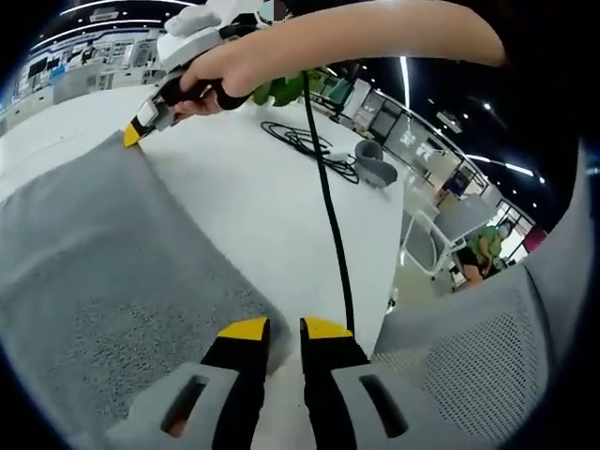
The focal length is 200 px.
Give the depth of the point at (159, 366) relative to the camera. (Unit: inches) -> Roughly 3.2 in
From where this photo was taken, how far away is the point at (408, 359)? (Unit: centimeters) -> Roughly 14.3 cm
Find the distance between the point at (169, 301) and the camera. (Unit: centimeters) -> Roughly 11.6 cm
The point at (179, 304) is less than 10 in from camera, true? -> Yes
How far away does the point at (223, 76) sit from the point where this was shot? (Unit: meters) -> Roughly 0.140 m
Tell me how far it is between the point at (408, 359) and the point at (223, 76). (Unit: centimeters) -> Roughly 33.3 cm
